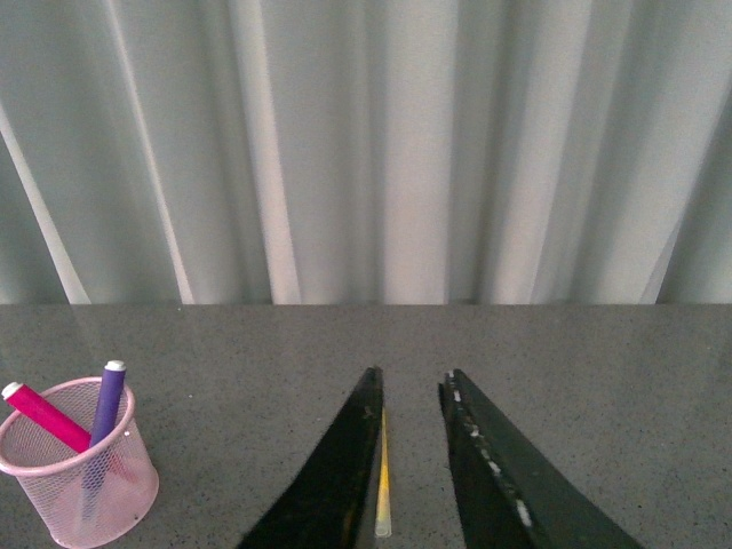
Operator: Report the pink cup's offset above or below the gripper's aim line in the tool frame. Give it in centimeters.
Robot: down by 22.0 centimetres
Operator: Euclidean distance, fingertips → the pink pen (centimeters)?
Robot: 33.4 centimetres
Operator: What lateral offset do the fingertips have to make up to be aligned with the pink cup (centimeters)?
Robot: left by 20.2 centimetres
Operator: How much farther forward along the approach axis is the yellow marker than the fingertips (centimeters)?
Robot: 13.5 centimetres
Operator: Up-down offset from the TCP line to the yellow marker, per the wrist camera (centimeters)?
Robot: down by 26.9 centimetres
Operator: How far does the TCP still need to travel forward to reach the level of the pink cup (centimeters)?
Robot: 12.1 centimetres
